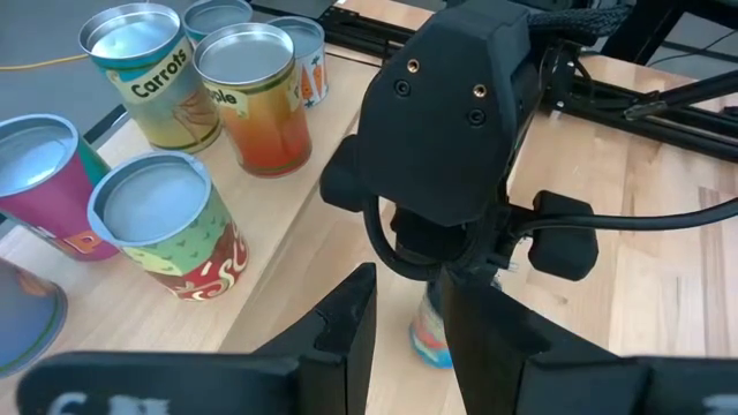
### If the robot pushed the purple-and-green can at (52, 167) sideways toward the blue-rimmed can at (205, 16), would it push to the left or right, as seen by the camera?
Right.

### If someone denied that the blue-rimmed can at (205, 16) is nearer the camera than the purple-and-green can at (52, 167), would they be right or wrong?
Right.

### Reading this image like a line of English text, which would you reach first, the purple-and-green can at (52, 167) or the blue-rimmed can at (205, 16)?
The purple-and-green can.

